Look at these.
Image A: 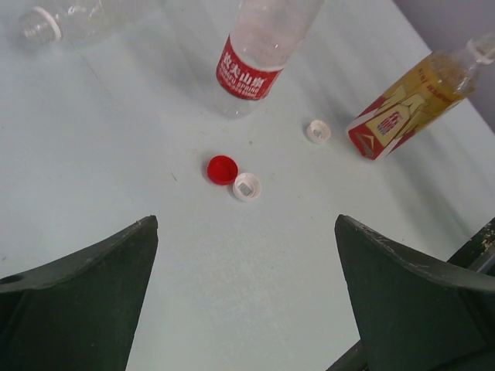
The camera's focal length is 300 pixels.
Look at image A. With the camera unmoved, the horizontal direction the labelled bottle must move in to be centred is left.
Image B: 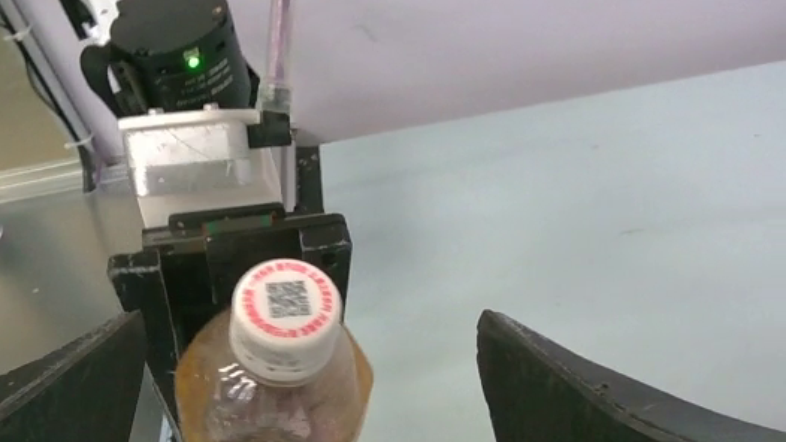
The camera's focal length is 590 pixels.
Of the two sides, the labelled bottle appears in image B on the left.
